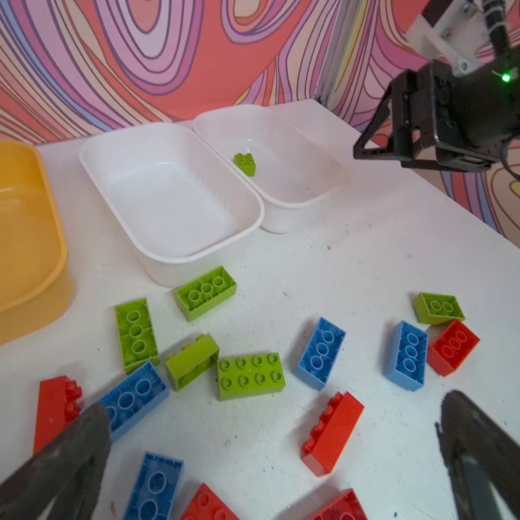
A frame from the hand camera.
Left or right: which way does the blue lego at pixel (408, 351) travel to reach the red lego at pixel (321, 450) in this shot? Left
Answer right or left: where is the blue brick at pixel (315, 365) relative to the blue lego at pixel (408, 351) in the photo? Left
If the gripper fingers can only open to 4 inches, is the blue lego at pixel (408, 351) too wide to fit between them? Nope
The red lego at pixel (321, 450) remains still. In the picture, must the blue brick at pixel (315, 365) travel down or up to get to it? Down
